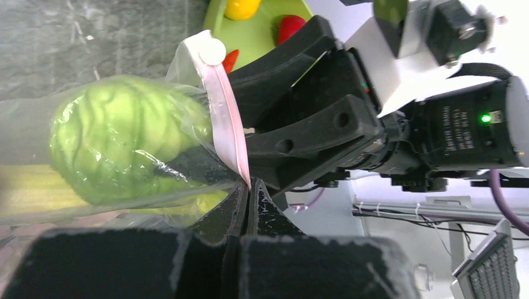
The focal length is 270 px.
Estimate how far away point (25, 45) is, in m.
0.298
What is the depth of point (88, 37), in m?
0.344
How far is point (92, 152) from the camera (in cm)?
12.8
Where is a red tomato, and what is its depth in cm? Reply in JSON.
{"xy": [292, 22], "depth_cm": 57.5}
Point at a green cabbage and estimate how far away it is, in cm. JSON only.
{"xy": [131, 121], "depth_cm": 13.2}
